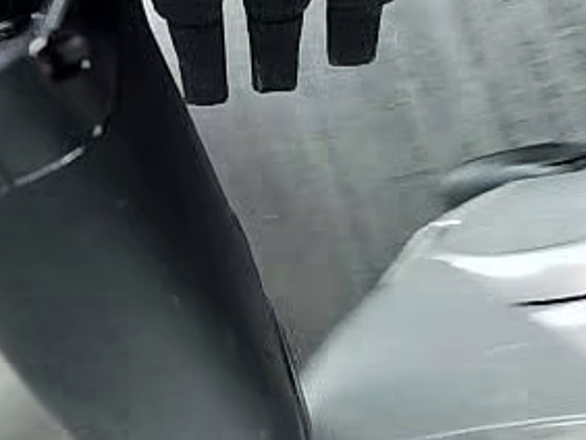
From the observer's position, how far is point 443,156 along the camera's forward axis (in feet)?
2.044

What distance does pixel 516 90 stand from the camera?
59.4 centimetres

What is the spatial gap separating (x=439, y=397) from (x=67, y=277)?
13.1cm

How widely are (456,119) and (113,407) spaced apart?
564mm

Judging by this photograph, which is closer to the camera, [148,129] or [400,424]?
[148,129]

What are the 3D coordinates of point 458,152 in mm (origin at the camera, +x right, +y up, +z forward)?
(153, 66, 618)

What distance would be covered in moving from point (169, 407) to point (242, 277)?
0.91 inches

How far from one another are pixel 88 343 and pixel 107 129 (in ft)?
0.103

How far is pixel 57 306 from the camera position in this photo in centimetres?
7.7

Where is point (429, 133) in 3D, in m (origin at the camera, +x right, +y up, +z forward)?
(0.128, 0.085, 0.624)

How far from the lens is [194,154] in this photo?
0.273 feet

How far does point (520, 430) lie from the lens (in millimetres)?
169

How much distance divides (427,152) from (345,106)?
92mm

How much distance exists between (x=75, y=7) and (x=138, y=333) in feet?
0.149

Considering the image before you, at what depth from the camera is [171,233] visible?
8.1cm

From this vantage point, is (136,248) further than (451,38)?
No

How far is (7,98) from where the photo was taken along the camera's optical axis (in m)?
0.058

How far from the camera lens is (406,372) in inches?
7.69

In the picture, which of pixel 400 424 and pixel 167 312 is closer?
pixel 167 312

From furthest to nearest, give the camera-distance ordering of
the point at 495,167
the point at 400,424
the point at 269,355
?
the point at 495,167, the point at 400,424, the point at 269,355

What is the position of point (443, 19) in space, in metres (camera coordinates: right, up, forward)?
(0.141, 0.192, 0.606)

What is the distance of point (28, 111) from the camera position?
6.0 centimetres

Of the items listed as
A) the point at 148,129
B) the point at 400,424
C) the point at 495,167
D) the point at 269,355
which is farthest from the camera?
the point at 495,167
